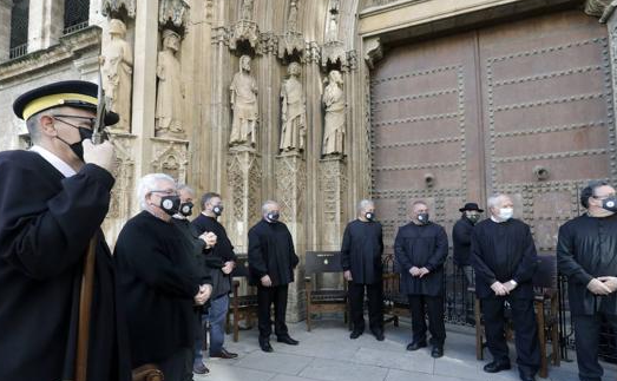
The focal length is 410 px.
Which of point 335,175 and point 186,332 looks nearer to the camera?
point 186,332

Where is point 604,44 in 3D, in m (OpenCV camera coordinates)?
(4.56, -2.25, 6.20)

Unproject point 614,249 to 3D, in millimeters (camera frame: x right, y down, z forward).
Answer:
(2627, 507, 3469)

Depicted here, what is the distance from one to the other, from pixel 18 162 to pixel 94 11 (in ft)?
24.2

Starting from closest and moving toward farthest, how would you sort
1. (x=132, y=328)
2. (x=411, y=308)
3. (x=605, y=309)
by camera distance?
(x=132, y=328) → (x=605, y=309) → (x=411, y=308)

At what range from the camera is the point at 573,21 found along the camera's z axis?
256 inches

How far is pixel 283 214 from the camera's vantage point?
22.7 ft

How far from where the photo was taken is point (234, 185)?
6.59 metres

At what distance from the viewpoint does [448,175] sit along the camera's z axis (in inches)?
281

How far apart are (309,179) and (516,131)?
3536mm

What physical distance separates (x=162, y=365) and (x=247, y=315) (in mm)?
3245

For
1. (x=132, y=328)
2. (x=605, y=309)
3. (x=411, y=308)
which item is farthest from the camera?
(x=411, y=308)

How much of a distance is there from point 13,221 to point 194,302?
1.96 meters

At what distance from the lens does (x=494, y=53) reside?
701 cm

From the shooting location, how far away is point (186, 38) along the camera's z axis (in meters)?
6.56

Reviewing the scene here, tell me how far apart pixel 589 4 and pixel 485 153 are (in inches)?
105

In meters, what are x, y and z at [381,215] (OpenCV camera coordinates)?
(1.37, 0.46, 7.59)

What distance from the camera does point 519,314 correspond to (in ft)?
13.4

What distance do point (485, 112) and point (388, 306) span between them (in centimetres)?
366

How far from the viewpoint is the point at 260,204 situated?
681 centimetres

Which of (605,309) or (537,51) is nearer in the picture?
(605,309)

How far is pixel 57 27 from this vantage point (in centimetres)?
938

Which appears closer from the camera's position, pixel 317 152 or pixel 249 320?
pixel 249 320
